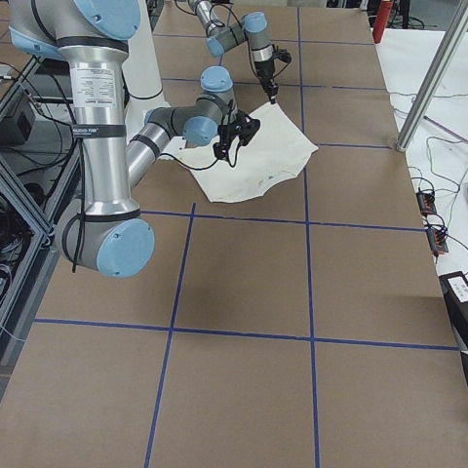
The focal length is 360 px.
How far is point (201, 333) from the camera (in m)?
1.010
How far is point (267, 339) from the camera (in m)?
1.004
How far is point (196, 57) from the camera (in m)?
1.841
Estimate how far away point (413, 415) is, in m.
0.896
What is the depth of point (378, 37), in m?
2.105
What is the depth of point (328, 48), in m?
1.887
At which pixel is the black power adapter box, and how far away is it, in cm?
(12, 131), 243.1 cm
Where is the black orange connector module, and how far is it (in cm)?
(426, 199), 137.7 cm
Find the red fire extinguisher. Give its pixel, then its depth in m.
(382, 18), 2.007 m
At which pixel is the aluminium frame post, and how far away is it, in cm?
(439, 73), 115.6 cm
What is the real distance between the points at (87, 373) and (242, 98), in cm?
125.3
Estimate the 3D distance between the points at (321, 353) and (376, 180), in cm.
69.9
